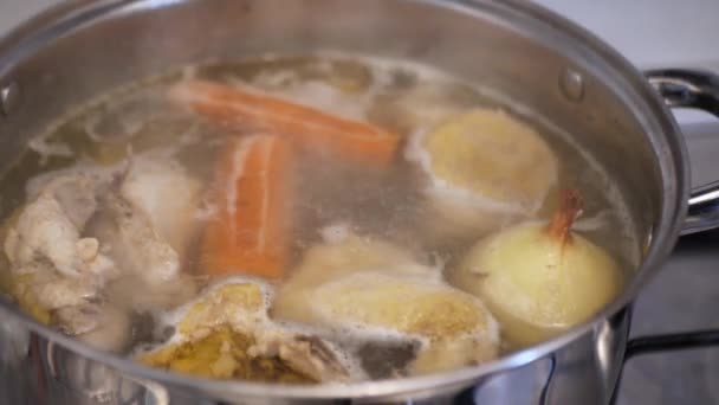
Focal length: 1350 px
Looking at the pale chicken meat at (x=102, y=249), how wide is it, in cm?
roughly 8.0 centimetres
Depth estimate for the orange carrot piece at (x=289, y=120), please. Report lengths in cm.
That's 59.4 centimetres.
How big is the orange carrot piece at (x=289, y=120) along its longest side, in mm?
Maybe 101 millimetres.
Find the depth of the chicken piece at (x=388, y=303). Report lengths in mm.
I'd say 490 millimetres.
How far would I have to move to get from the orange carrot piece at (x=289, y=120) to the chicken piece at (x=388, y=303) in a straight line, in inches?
Roughly 5.3 inches in a straight line.
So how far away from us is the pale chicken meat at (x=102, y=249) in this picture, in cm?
The pale chicken meat at (x=102, y=249) sits about 52.2 centimetres away.
